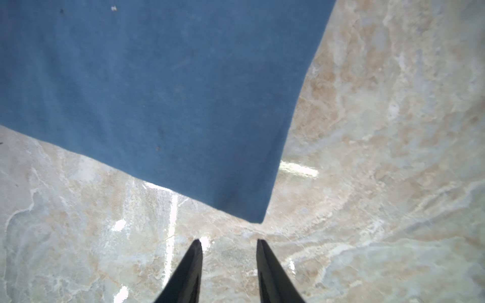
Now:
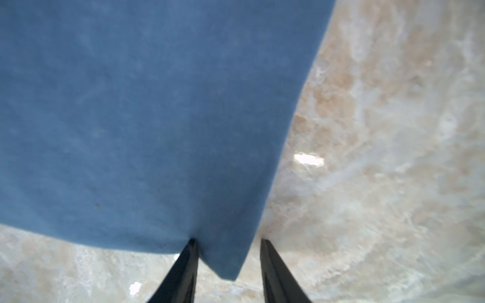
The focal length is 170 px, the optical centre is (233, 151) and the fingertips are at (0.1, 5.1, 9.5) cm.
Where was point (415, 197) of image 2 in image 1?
[375, 159]
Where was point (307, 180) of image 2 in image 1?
[304, 143]
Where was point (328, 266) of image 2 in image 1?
[316, 212]
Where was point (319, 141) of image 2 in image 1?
[313, 116]
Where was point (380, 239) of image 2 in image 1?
[353, 191]
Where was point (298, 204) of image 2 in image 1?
[297, 162]
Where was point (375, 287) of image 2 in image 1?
[350, 232]
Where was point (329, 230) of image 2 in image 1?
[318, 183]
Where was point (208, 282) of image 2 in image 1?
[226, 226]
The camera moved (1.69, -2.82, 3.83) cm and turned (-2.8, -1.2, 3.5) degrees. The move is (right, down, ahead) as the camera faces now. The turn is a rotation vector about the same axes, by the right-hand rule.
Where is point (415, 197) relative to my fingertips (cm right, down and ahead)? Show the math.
Same point in image 1: (375, 159)
Lens distortion: small
Without the rotation = (375, 159) rotated by (2.8, 1.2, -3.5) degrees = (381, 142)
Parallax in y = 142 - 197 = -55 px
Pixels from centre = 142 - 151 = -9 px
Depth = (focal length · move down - pixels from centre · move ahead) / parallax = (170 · (-2.82) - (-9) · 3.83) / (-55) = (-479.4 - (-34.47)) / (-55) = -444.93 / (-55) = 8.1 cm
Right of the camera ≈ 8.6 cm
Down from the camera ≈ 2.0 cm
Offset = (right, down, depth) - fingertips = (8.6, 2.0, 8.1) - (0.1, 5.1, 9.5) = (8.5, -3.1, -1.4) cm
Would the fingertips close on that exact spot? no
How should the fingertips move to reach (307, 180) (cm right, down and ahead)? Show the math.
Same point in image 1: (304, 143)
Lens distortion: small
Without the rotation = (304, 143) rotated by (2.8, 1.2, -3.5) degrees = (308, 130)
Parallax in y = 130 - 180 = -50 px
Pixels from centre = 130 - 151 = -21 px
Depth = (focal length · move down - pixels from centre · move ahead) / parallax = (170 · (-2.82) - (-21) · 3.83) / (-50) = (-479.4 - (-80.43)) / (-50) = -398.97 / (-50) = 8.0 cm
Right of the camera = (x - centre x) · depth / focal length = (307 - 233) · 8.0 / 170 = 3.5 cm
Down from the camera = (y - centre y) · depth / focal length = (180 - 151) · 8.0 / 170 = 1.4 cm
Offset = (right, down, depth) - fingertips = (3.5, 1.4, 8.0) - (0.1, 5.1, 9.5) = (3.4, -3.7, -1.5) cm
Would the fingertips close on that exact spot? no
